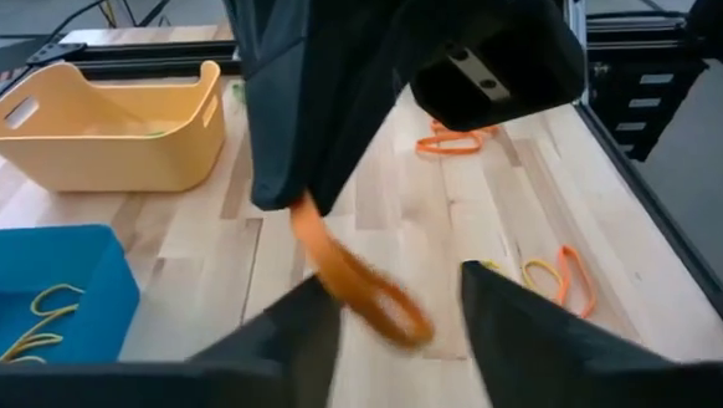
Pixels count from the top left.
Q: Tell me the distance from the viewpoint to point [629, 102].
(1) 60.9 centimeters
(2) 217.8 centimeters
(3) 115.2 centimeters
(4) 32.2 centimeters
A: 1
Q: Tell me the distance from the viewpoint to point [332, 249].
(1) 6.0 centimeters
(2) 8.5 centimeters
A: 2
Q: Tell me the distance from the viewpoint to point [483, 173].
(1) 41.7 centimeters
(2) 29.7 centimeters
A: 1
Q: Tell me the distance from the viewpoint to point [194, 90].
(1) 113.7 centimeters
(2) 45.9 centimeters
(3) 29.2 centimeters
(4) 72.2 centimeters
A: 2
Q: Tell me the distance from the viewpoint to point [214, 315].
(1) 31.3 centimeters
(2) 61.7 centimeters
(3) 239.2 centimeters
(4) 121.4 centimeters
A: 1
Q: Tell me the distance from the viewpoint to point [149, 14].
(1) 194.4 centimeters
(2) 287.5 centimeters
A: 2
